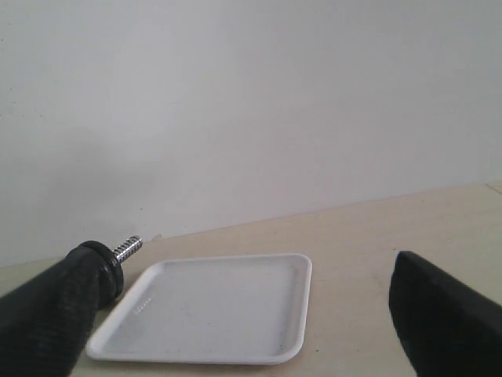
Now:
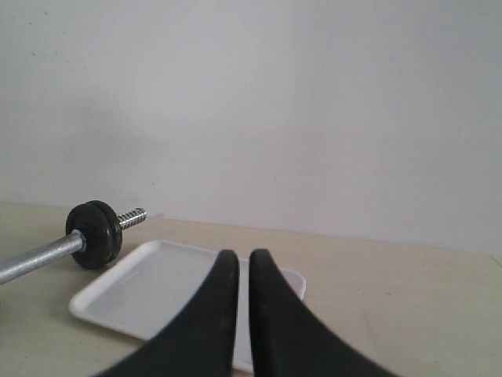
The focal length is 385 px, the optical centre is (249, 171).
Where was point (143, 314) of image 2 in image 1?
[160, 338]
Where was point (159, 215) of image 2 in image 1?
[157, 237]
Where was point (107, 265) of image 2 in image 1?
[116, 299]
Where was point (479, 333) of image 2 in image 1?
[488, 262]
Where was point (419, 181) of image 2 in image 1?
[395, 133]
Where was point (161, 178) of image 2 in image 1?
[148, 201]
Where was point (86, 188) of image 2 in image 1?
[78, 231]
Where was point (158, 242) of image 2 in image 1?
[161, 263]
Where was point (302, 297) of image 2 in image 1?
[309, 276]
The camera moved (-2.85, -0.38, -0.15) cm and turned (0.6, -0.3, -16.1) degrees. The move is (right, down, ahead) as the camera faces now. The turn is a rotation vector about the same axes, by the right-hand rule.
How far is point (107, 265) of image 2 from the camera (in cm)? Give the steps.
In image 1: (116, 299)
Lens distortion: small
With the camera's turn undone = (116, 299) rotated by (-0.6, 0.3, 16.1) degrees = (87, 261)
Parallax in x = 87 − 107 = -20 px
Pixels from centre = 87 − 249 = -162 px
Depth = (focal length × move right − pixels from centre × move ahead) / parallax = (385 × (-2.85) − (-162) × (-0.15)) / (-20) = (-1097.25 − 24.3) / (-20) = -1121.55 / (-20) = 56.1 cm
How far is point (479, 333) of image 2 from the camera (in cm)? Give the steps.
In image 1: (488, 262)
Lens distortion: small
With the camera's turn undone = (488, 262) rotated by (-0.6, 0.3, 16.1) degrees = (456, 330)
Parallax in x = 456 − 479 = -23 px
Pixels from centre = 456 − 249 = 207 px
Depth = (focal length × move right − pixels from centre × move ahead) / parallax = (385 × (-2.85) − 207 × (-0.15)) / (-23) = (-1097.25 − (-31.05)) / (-23) = -1066.2 / (-23) = 46.4 cm
